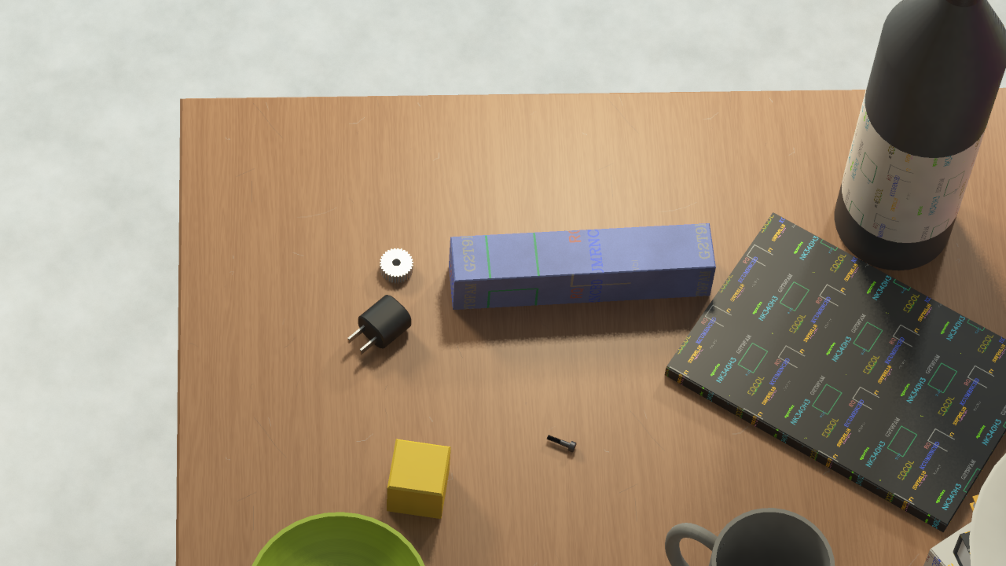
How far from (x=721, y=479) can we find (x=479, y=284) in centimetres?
22.2

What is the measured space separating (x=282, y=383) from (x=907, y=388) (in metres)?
0.449

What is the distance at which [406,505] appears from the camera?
2125mm

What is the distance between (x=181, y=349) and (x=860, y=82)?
1.253 meters

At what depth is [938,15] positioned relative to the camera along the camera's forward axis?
2.030m

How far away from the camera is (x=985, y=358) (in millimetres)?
2208

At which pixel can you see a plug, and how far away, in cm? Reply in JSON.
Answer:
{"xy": [382, 323], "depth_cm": 218.7}

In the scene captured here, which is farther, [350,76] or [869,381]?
[350,76]

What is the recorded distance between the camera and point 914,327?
2219mm

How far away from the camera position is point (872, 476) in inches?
84.87

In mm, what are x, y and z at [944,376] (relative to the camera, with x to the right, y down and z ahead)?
(318, 67, 2199)

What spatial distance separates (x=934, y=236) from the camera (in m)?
2.225

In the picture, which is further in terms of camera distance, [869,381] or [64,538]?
[64,538]

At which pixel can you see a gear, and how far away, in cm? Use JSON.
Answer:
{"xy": [394, 261], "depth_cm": 223.3}

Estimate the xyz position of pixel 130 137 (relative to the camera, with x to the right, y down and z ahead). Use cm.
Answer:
(-38.8, -15.2, 318.1)

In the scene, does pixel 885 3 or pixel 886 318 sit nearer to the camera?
pixel 886 318

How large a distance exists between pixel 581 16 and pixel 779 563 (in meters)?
1.292

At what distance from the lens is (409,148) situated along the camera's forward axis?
2291mm

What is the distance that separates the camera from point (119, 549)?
294.5 cm
